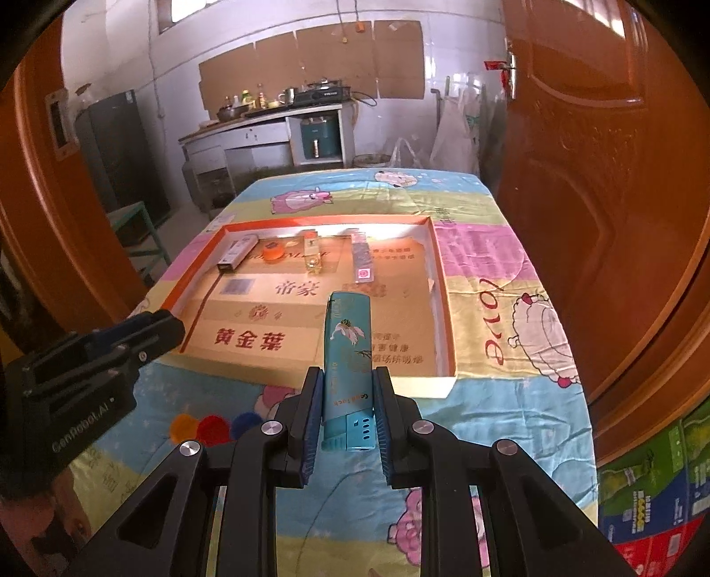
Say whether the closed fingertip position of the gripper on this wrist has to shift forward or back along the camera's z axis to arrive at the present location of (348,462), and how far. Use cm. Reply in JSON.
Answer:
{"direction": "forward", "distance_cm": 3.9}

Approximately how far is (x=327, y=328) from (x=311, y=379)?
3.2 cm

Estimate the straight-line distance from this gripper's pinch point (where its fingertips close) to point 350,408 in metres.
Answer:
0.02

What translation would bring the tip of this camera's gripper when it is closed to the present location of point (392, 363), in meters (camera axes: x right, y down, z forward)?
(0.034, 0.013, 0.093)

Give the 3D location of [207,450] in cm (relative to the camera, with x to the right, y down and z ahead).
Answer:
(-4.5, 4.6, 6.9)

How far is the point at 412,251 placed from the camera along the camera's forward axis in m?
0.32

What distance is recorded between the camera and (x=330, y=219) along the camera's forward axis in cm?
34.9

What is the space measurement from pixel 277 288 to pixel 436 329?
171 mm

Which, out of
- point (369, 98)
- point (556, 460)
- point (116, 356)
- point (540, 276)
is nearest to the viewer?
point (116, 356)

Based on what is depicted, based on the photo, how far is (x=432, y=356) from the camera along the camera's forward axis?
0.22 m

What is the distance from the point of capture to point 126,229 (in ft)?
5.96

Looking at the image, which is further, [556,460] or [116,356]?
[556,460]

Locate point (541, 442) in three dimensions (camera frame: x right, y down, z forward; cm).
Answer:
(14.9, 10.8, 15.5)

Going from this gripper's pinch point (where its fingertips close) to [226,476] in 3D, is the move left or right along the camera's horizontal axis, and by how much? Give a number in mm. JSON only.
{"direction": "left", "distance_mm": 38}

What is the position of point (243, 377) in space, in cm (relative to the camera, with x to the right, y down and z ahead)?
(-9.1, 6.3, 21.7)

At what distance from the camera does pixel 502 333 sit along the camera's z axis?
0.23m

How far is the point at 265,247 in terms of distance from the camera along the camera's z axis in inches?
13.59

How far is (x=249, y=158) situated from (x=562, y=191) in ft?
6.58

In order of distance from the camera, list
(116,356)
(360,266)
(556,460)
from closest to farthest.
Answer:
(116,356)
(556,460)
(360,266)

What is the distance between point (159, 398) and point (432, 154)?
1624mm

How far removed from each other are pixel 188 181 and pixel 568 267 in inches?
98.71

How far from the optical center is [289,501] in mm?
150

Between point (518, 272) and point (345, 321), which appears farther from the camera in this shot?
point (518, 272)

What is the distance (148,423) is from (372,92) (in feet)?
7.02

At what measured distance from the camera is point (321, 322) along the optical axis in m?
0.26

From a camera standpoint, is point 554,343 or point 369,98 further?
point 369,98

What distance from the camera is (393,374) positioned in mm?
215
